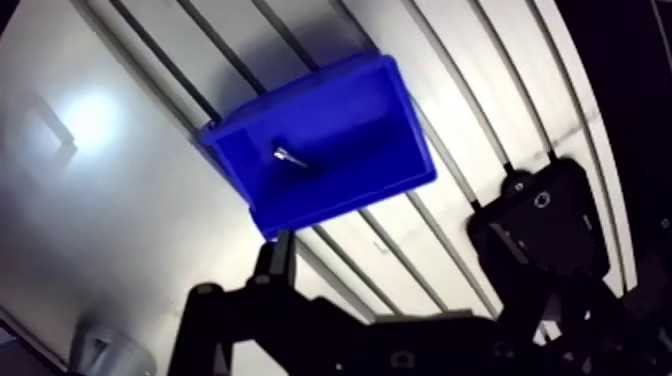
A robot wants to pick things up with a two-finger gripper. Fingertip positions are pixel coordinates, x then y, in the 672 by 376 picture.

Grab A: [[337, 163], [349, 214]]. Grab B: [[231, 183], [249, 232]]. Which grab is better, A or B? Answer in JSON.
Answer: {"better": "A", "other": "misses"}

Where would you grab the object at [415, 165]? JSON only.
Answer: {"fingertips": [[287, 60], [311, 116]]}

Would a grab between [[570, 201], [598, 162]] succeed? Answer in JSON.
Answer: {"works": true}

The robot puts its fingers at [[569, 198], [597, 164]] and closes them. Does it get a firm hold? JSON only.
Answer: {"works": true}

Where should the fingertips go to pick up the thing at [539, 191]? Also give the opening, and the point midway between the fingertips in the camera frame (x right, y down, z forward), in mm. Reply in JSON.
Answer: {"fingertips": [[575, 205], [599, 182]], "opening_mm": 39, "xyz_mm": [299, 2, 356]}

